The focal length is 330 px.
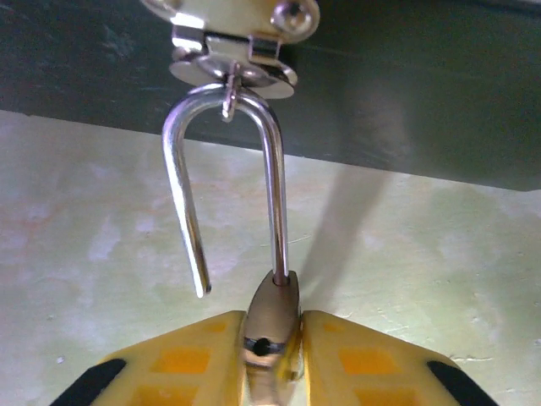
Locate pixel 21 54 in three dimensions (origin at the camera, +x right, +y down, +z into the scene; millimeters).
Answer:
(-53, -31, 70)

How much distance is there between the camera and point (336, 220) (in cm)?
11.8

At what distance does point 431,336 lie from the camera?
0.383 feet

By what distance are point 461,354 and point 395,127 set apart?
8.9 cm

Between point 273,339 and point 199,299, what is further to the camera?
point 199,299

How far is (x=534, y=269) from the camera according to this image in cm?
12.3

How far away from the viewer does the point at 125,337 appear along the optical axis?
108mm

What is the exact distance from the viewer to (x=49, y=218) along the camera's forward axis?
109mm

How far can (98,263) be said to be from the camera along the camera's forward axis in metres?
0.109

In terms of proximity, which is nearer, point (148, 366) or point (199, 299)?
point (148, 366)

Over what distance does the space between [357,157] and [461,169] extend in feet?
0.112

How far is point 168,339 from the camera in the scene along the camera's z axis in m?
0.072

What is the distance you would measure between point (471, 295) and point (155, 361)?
11.0 cm

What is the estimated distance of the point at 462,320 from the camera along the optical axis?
0.118m

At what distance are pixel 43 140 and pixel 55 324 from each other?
0.061m

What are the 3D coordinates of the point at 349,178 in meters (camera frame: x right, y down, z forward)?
(0.029, -0.009, 0.120)
